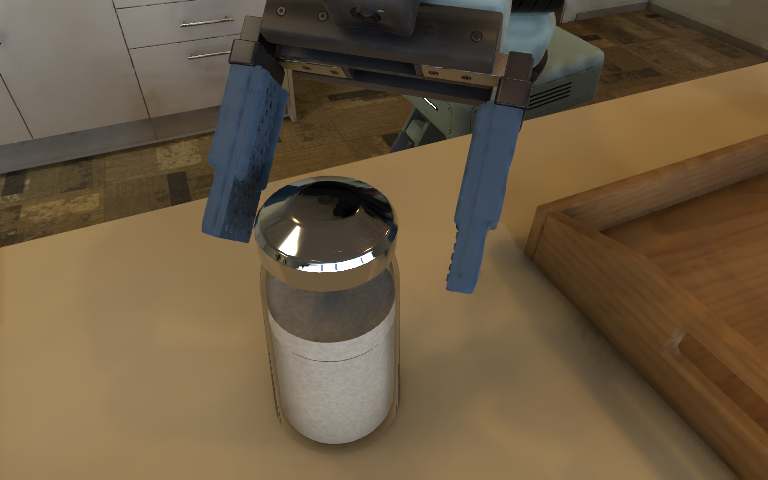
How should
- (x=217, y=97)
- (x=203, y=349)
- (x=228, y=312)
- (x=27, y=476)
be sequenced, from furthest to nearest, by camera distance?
1. (x=217, y=97)
2. (x=228, y=312)
3. (x=203, y=349)
4. (x=27, y=476)

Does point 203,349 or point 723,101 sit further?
point 723,101

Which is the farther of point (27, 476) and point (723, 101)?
point (723, 101)

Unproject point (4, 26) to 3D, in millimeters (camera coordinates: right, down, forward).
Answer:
(-1276, -718, 1697)

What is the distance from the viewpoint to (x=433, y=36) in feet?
0.625

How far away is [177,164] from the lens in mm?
2122

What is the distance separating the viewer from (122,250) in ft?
1.160

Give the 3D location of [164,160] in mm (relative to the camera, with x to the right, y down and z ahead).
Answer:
(-931, -337, 2141)

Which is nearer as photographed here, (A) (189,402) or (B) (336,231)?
(B) (336,231)

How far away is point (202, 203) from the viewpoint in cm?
39.4

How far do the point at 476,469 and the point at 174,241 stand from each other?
0.252m

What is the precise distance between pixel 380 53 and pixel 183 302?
0.685 ft

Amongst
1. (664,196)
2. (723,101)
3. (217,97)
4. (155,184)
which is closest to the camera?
(664,196)

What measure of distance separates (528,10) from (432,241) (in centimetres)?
51.0

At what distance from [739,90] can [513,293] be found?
441 mm

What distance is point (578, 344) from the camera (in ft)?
1.002

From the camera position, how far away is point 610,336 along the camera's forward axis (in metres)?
0.302

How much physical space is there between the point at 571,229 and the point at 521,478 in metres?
0.145

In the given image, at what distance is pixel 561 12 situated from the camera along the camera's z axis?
3.445 metres

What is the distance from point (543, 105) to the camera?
87.5cm

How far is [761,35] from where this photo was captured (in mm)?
3112

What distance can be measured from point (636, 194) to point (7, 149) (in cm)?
236.2

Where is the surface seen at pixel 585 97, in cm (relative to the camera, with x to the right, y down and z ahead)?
(36.4, -25.8, 91.2)
